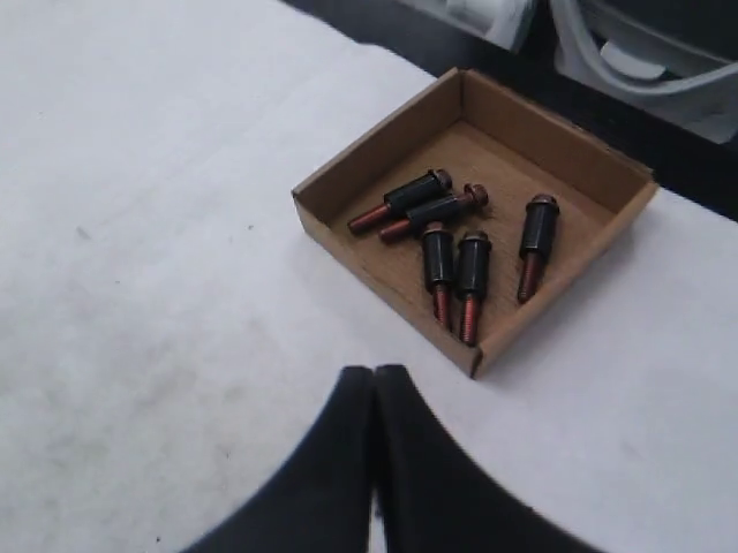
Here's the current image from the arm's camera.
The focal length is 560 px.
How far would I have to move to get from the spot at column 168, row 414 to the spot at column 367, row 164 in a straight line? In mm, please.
191 mm
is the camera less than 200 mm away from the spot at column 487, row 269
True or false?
false
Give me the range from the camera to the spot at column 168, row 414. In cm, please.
31.4 cm
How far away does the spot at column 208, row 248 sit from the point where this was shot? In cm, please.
37.2 cm
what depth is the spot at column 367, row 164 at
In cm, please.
37.0 cm
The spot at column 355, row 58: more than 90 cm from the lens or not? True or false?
false
